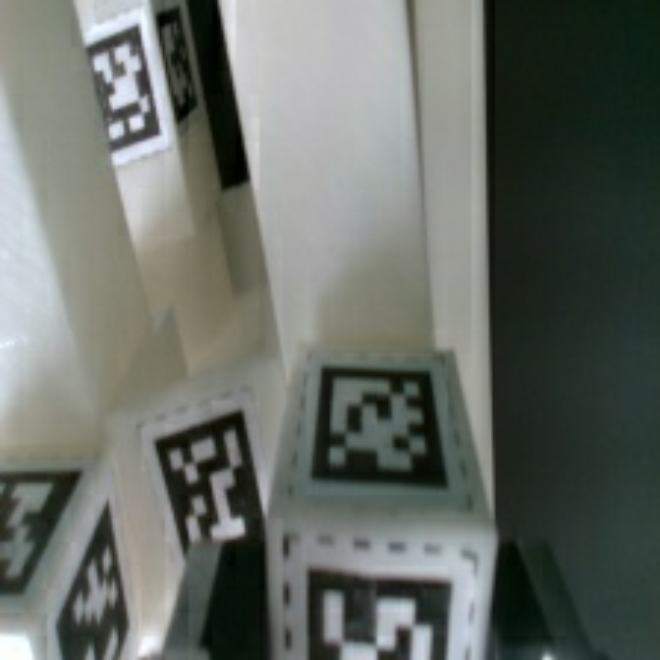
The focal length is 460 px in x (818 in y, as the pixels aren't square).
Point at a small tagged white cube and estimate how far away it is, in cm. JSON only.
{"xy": [384, 540], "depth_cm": 6.2}
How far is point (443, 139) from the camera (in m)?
0.154
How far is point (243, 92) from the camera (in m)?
0.084
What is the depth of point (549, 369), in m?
0.205
